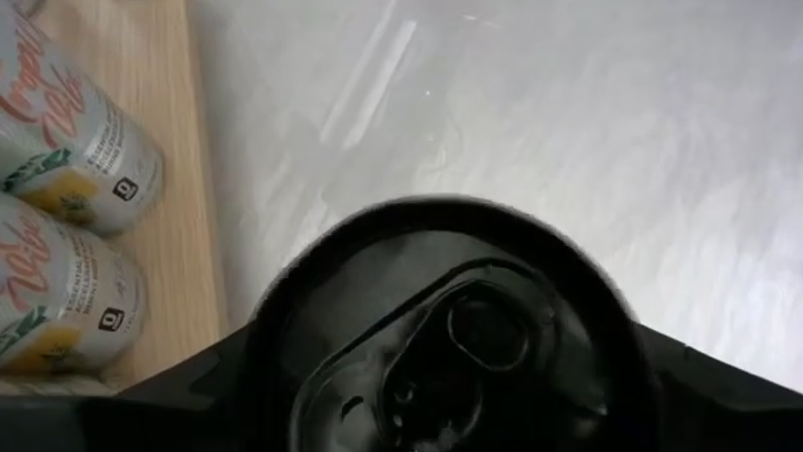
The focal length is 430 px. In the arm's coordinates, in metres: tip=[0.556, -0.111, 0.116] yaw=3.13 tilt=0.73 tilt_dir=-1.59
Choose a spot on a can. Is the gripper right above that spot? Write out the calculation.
Can: pixel (54, 145)
Where the gripper would land: (409, 357)
Offset right in the picture ≈ -0.117 m
Offset up in the picture ≈ 0.055 m
Picture right, in the arm's axes = (cos(yaw), sin(yaw)) = (cos(3.13), sin(3.13)) = (-1.000, 0.012)
Picture up, in the arm's axes = (-sin(yaw), cos(yaw)) = (-0.012, -1.000)
Move = offset right · picture right + offset up · picture up = -0.117 · (-1.000, 0.012) + 0.055 · (-0.012, -1.000) = (0.116, -0.056) m
Target = tip + move = (0.556, -0.111) + (0.116, -0.056) = (0.672, -0.167) m
Distance to move = √(0.116² + (-0.056)²) = 0.129 m
Lined up (within 0.02 m)? 0.129 ≥ 0.02, so no
